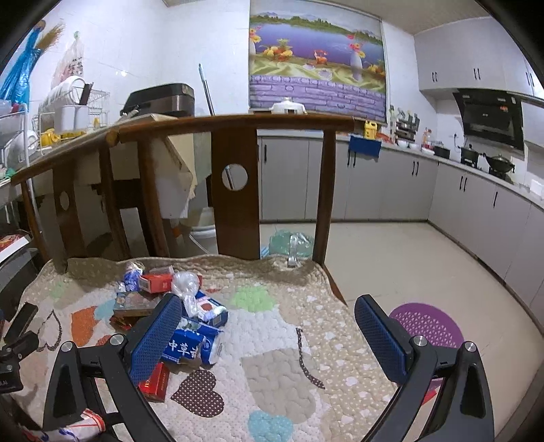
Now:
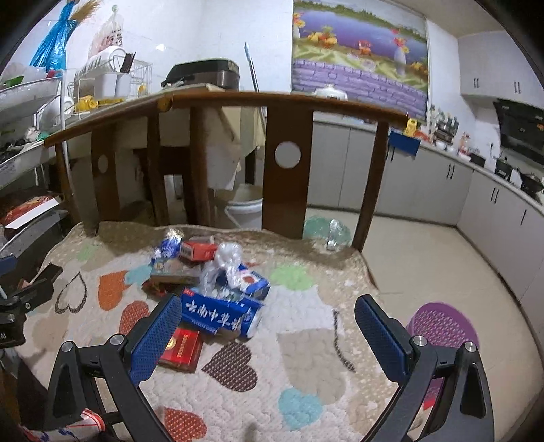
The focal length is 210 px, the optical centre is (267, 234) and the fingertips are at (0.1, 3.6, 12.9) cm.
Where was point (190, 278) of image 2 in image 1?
[151, 310]
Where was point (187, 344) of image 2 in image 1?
[153, 375]
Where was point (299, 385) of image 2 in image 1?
[266, 406]
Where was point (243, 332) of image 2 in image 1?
[204, 359]
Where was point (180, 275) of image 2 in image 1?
[140, 309]
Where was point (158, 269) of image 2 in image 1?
[120, 304]
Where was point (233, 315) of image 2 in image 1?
[191, 344]
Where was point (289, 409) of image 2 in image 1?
[259, 431]
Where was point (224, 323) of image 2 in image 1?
[184, 352]
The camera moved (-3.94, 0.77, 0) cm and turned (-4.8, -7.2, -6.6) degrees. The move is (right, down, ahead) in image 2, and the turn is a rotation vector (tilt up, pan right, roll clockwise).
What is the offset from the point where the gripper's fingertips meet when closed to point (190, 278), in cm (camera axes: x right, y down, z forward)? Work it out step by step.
Same point in image 1: (151, 310)
Lens distortion: too large to triangulate
Depth by eye: about 31.6 cm
Right of the camera: about -12.3 cm
Down from the camera: about 7.1 cm
From the fingertips = (right, down, depth) - fingertips = (-12.3, 7.1, 31.6) - (0.1, 3.6, 12.9) = (-12.4, 3.5, 18.7) cm
Between the fingers? no
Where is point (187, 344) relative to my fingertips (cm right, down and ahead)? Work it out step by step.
Same point in image 1: (153, 375)
Lens distortion: too large to triangulate
Depth by eye: about 23.2 cm
Right of the camera: about -10.5 cm
Down from the camera: about 14.5 cm
From the fingertips = (right, down, depth) - fingertips = (-10.5, 14.5, 23.2) - (0.1, 3.6, 12.9) = (-10.6, 10.9, 10.3) cm
Between the fingers? no
